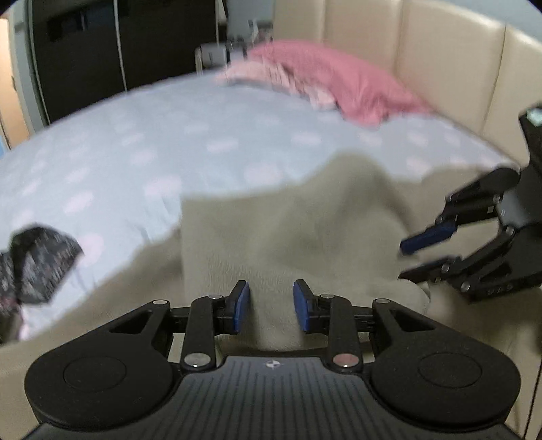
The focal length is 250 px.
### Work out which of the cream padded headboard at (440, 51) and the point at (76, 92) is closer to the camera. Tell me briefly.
It's the cream padded headboard at (440, 51).

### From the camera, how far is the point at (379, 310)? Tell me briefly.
About 87 millimetres.

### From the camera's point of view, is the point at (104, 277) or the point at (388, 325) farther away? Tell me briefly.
The point at (104, 277), it's more distant.

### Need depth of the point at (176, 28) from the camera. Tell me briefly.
Roughly 1559 millimetres.

